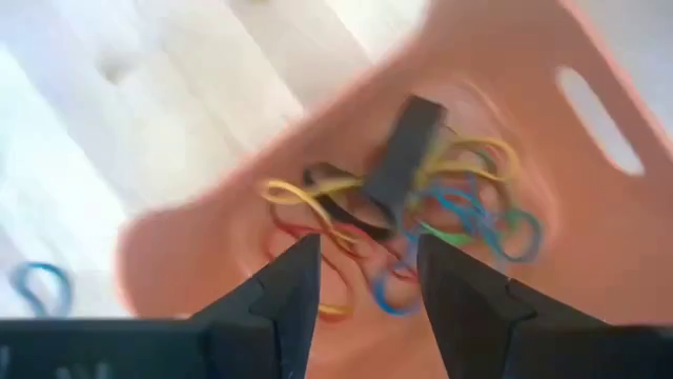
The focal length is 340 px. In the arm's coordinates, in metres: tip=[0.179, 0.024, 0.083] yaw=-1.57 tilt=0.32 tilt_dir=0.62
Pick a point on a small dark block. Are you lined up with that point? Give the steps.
Small dark block: at (405, 158)
Spot straight below the gripper: (381, 210)
Offset right in the picture: about 0.011 m
Offset up in the picture: about 0.027 m
Picture right, in the arm's axes = (cos(yaw), sin(yaw)) = (cos(-1.57), sin(-1.57)) = (0.001, -1.000)
Picture up, in the arm's axes = (-sin(yaw), cos(yaw)) = (1.000, 0.001)
Move = offset right * picture right + offset up * picture up = 0.011 * (0.001, -1.000) + 0.027 * (1.000, 0.001) = (0.027, -0.011) m
Target = tip + move = (0.179, 0.024) + (0.027, -0.011) = (0.206, 0.013) m
Distance to move = sqrt(0.027^2 + (-0.011)^2) = 0.029 m
Lined up (within 0.02 m)? 0.029 >= 0.02, so no
